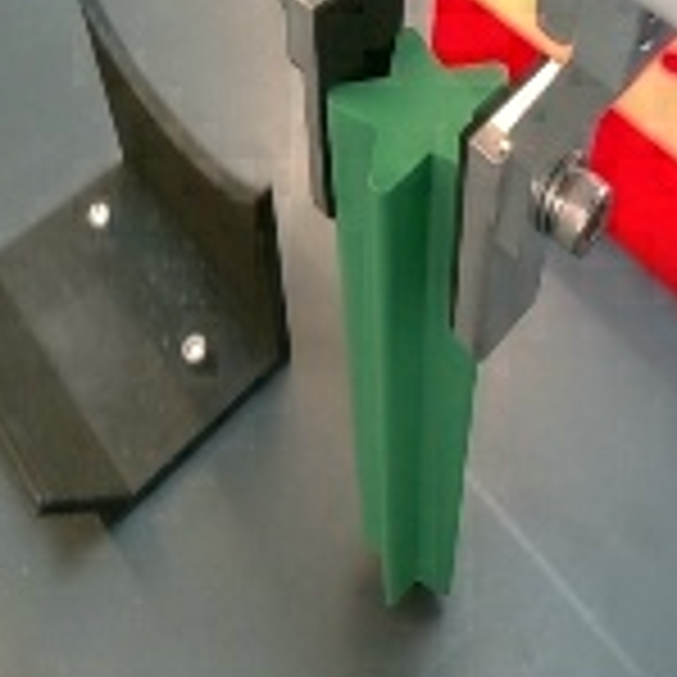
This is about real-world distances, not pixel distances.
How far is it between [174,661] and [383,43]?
17.9cm

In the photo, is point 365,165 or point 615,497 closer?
point 365,165

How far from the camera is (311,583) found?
25.9cm

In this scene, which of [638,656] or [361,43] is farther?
[638,656]

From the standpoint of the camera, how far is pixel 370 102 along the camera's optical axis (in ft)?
0.46

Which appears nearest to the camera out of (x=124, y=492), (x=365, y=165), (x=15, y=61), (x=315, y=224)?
(x=365, y=165)

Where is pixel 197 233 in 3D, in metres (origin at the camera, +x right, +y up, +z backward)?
(-0.060, 0.033, -0.309)

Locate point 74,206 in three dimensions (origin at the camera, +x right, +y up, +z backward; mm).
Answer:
(-122, 46, -339)

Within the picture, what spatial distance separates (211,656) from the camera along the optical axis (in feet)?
0.82

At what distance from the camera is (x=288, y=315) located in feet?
1.03

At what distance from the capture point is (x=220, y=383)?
29.1 cm

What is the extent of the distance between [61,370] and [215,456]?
7.0cm

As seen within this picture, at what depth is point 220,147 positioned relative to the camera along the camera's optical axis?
36.3cm

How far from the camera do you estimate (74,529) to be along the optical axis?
10.76 inches

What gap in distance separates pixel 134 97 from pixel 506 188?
222mm

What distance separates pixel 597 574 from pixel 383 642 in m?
0.08

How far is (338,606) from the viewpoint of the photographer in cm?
25.5

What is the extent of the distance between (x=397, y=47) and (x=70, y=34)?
0.32m

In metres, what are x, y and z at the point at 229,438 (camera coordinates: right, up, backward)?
(-0.043, -0.030, -0.288)

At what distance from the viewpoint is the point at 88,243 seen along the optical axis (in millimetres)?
328

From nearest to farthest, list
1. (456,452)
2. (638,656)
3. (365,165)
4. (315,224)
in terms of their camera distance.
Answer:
(365,165)
(456,452)
(638,656)
(315,224)

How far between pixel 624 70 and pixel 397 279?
0.06 meters
